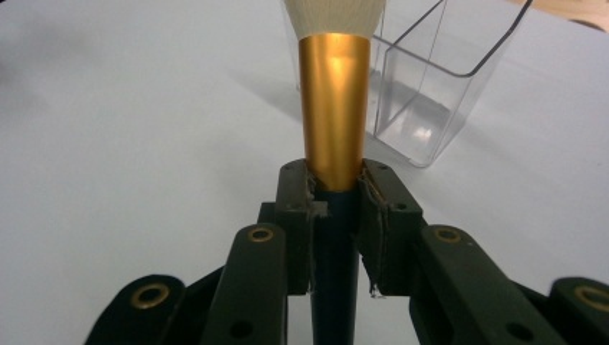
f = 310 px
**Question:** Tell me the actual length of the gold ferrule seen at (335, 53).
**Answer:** 0.042 m

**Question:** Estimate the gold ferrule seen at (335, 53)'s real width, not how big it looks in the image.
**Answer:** 0.017 m

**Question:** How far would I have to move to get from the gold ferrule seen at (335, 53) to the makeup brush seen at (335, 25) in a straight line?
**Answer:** 0.007 m

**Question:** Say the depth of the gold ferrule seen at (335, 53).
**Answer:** 0.080 m

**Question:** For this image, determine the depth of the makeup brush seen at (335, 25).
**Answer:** 0.078 m

